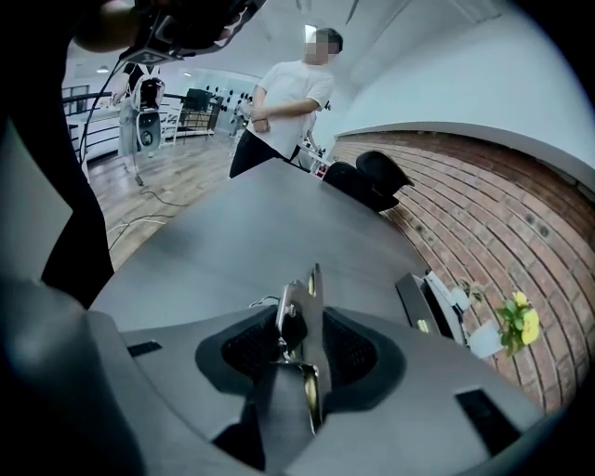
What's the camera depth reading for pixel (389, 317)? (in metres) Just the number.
0.17

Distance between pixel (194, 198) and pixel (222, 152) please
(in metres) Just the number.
2.02

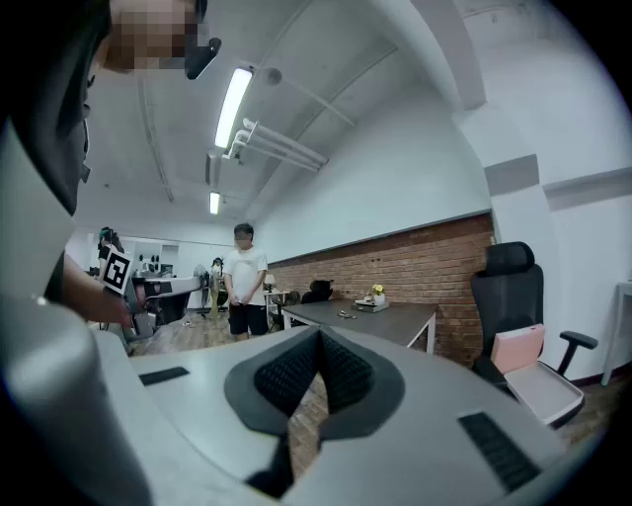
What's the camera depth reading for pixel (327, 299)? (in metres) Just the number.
1.83

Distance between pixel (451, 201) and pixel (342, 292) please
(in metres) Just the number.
1.49

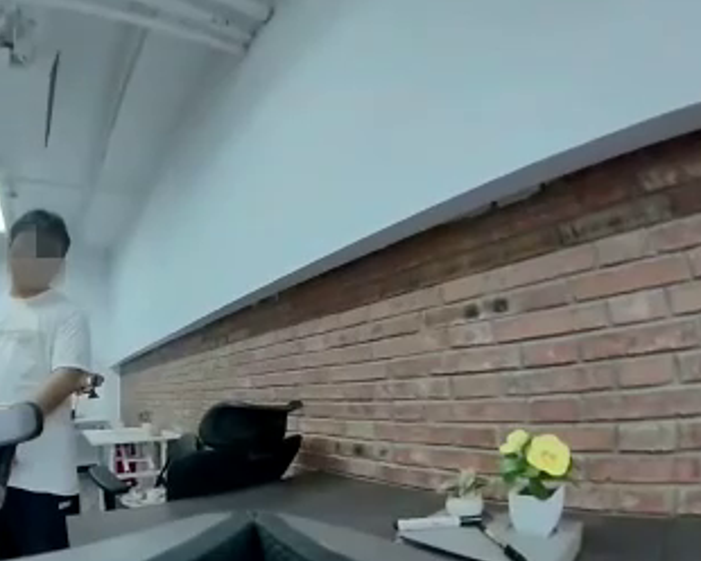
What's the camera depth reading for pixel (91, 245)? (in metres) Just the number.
3.72

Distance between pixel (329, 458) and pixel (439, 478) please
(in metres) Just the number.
0.40

